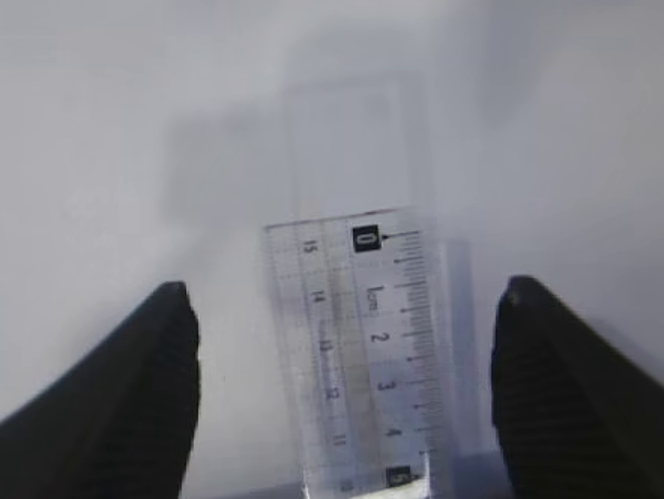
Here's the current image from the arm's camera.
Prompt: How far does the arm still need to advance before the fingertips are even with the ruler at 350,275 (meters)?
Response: 0.019 m

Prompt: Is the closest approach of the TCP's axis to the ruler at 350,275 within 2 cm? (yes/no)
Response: yes

